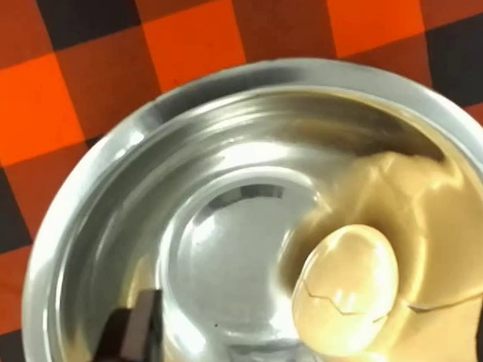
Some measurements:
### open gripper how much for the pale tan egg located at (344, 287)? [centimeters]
4.7 cm

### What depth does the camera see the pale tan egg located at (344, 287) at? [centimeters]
27.2 cm

